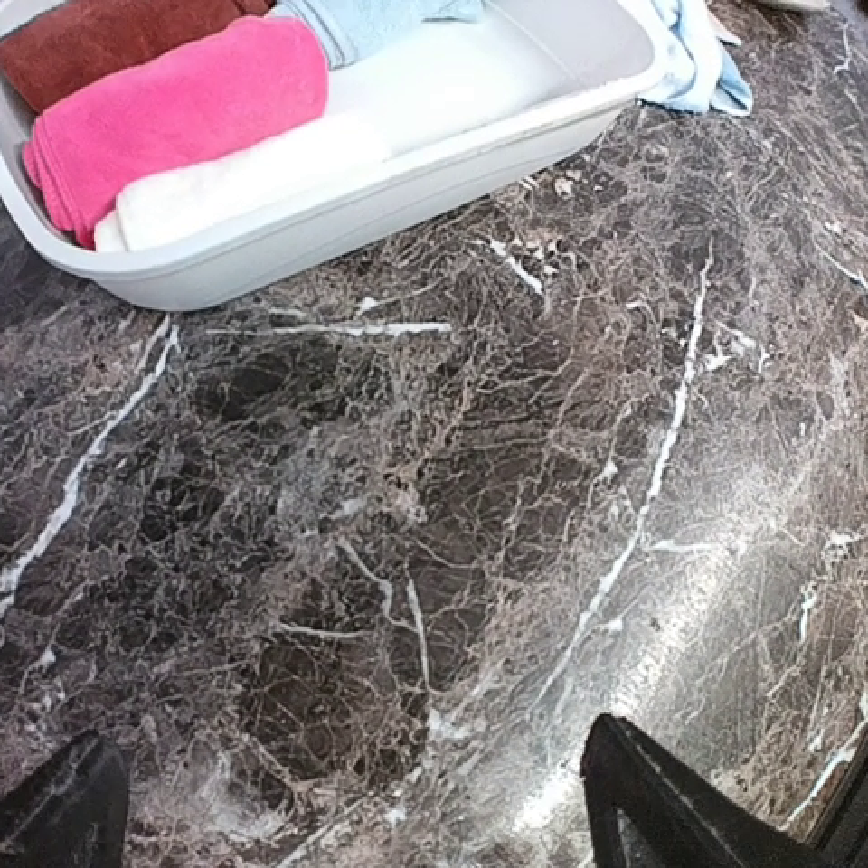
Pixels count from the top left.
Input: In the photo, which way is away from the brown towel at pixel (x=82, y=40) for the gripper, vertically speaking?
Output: Down.
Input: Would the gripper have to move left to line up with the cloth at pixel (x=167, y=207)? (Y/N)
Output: Y.
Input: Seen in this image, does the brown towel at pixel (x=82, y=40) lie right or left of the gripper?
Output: Left.
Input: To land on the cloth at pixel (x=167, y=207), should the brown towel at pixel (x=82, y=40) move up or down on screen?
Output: Down.
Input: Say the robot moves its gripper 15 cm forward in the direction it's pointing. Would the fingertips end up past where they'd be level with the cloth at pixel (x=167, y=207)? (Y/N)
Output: N.
